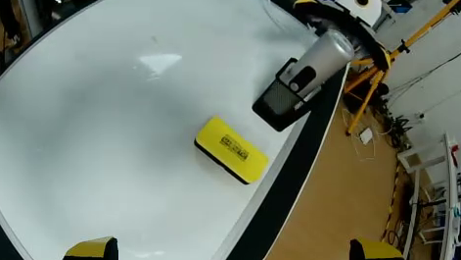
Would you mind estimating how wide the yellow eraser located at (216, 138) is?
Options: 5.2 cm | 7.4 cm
5.2 cm
